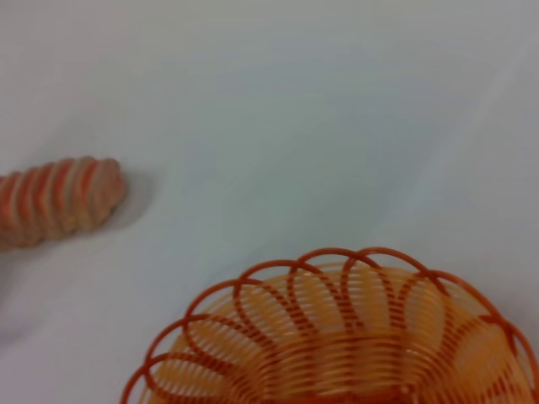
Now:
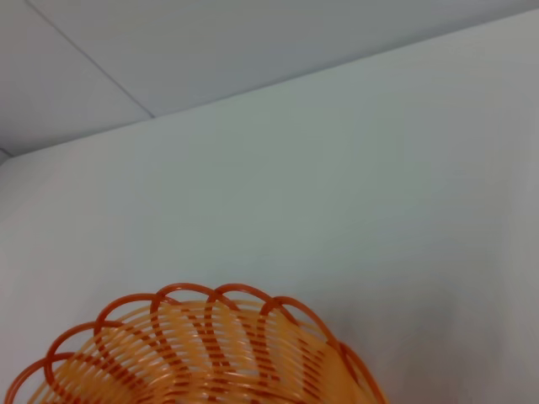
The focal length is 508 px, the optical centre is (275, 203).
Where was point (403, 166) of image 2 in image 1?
[382, 82]
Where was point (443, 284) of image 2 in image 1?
[372, 174]
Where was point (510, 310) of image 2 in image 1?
[408, 203]
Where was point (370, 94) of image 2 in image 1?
[380, 14]
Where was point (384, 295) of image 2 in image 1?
[329, 169]
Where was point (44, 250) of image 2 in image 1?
[48, 42]
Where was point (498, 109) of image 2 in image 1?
[468, 65]
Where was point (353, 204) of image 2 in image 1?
[332, 98]
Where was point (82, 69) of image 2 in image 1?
out of view
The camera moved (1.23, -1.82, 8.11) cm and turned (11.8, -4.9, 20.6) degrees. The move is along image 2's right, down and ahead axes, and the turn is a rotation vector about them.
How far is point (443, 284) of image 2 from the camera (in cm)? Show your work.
Same point in image 1: (372, 174)
Lens distortion: small
With the camera's turn undone = (372, 174) rotated by (-11.8, 4.9, -20.6) degrees = (419, 236)
Shift in y = 236 - 284 = -48 px
Pixels from centre = 236 - 203 = 33 px
Depth = (focal length * move down - pixels from centre * move ahead) / shift = (508 * (-1.82) - 33 * 8.11) / (-48) = (-924.56 - 267.63) / (-48) = -1192.19 / (-48) = 24.8 cm
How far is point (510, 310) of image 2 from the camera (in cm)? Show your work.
Same point in image 1: (408, 203)
Lens distortion: small
With the camera's turn undone = (408, 203) rotated by (-11.8, 4.9, -20.6) degrees = (467, 251)
Shift in y = 251 - 310 = -59 px
Pixels from centre = 251 - 203 = 48 px
Depth = (focal length * move down - pixels from centre * move ahead) / shift = (508 * (-1.82) - 48 * 8.11) / (-59) = (-924.56 - 389.28) / (-59) = -1313.84 / (-59) = 22.3 cm
